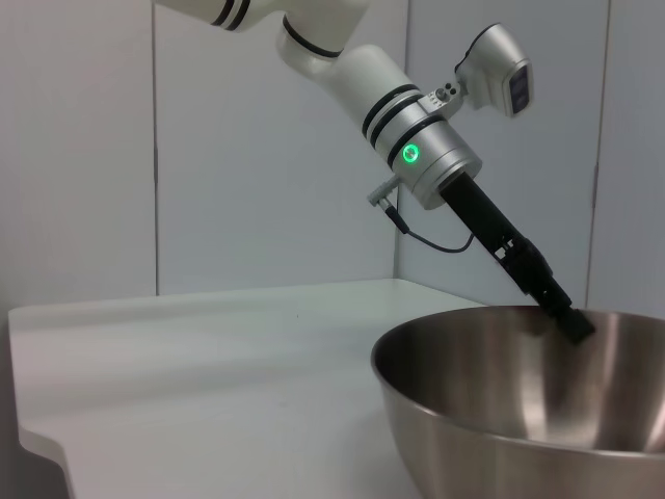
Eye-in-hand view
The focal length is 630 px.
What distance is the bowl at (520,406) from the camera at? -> about 45.5 cm
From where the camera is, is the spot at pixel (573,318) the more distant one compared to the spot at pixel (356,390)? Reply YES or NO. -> NO
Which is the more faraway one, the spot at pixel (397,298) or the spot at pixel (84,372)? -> the spot at pixel (397,298)
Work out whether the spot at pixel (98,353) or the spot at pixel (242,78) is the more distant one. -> the spot at pixel (242,78)
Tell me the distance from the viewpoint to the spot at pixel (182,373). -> about 57.9 cm
